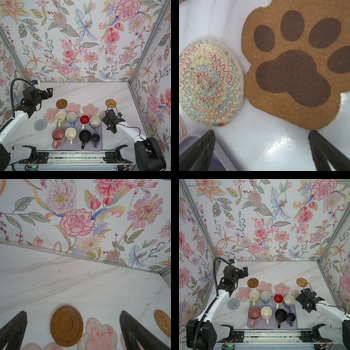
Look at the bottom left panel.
the disc near (66, 325) offset from the jaw tips along pointing direction = 13.2 cm
the disc near (66, 325) offset from gripper (L/R) = left by 1.9 cm
